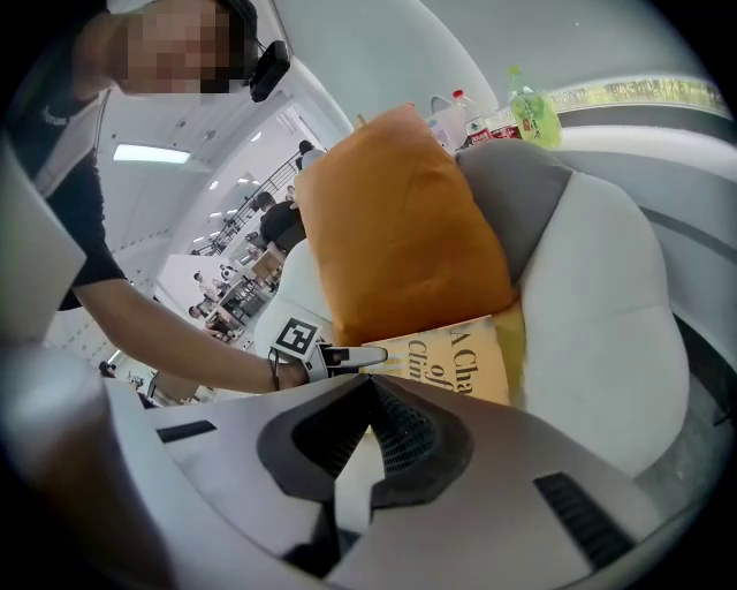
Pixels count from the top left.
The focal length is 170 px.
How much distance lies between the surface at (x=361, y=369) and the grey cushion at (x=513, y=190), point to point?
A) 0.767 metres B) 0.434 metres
B
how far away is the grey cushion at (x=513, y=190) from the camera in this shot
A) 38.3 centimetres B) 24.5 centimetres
B
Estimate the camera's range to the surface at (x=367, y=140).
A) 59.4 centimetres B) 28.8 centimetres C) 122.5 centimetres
B
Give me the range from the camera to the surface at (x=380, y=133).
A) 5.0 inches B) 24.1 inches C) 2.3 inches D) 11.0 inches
D
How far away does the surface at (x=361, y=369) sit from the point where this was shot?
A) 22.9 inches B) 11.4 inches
B
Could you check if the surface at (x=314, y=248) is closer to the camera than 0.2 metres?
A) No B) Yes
A
